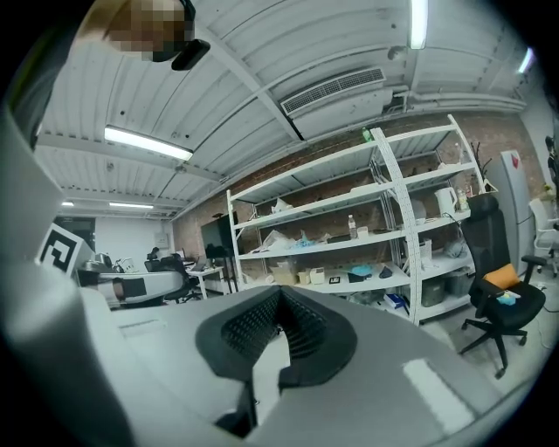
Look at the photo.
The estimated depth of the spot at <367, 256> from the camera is 1.49 m.
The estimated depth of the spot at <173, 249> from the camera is 4.47 m.
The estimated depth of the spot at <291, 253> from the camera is 1.33 m.
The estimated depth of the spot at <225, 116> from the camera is 1.42 m.
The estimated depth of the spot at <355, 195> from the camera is 1.04 m.
